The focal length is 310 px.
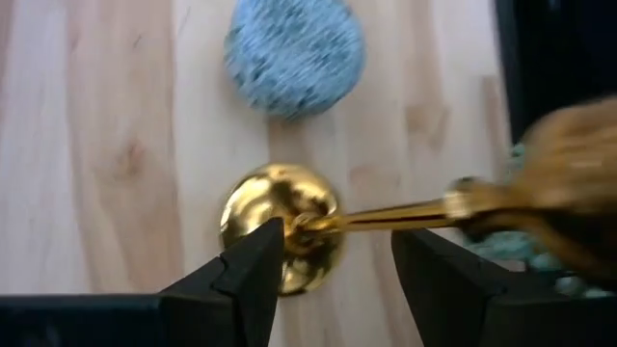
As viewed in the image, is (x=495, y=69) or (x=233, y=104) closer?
(x=233, y=104)

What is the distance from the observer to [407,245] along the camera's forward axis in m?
0.092

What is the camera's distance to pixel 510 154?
219mm

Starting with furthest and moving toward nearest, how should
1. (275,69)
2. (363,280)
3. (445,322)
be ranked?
(363,280), (275,69), (445,322)

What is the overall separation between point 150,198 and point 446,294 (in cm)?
12.2

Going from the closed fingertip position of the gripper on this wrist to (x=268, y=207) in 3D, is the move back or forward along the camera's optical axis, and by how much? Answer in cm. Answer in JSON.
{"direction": "forward", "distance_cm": 3.8}

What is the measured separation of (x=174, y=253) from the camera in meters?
0.138

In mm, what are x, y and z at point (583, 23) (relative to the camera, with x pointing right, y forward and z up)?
(225, 256, 126)

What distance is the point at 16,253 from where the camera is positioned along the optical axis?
118 mm

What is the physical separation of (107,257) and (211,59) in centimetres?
10.0

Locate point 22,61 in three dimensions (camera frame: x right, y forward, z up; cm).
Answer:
(-11.5, 12.3, 4.6)

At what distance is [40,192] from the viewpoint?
122 mm

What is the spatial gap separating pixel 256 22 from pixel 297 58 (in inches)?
0.82

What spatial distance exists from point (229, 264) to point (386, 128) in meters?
0.139

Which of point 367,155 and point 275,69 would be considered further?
point 367,155

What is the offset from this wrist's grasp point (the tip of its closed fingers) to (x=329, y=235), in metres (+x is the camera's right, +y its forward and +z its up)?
(-0.001, 0.042, -0.010)

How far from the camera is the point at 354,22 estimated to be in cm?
14.0

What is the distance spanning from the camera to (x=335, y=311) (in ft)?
0.541

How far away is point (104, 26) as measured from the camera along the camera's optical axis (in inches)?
5.30

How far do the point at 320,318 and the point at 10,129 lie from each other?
0.158m

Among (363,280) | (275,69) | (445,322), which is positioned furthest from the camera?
(363,280)

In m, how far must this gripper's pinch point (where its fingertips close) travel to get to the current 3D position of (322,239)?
0.044

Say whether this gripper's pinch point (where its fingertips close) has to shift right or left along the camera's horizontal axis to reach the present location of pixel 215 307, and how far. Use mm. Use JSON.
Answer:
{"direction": "left", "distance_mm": 25}

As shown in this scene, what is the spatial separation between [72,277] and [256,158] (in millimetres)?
90

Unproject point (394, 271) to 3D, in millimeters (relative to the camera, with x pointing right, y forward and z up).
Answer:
(48, 180, -55)

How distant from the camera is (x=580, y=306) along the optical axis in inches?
1.59

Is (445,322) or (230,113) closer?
(445,322)
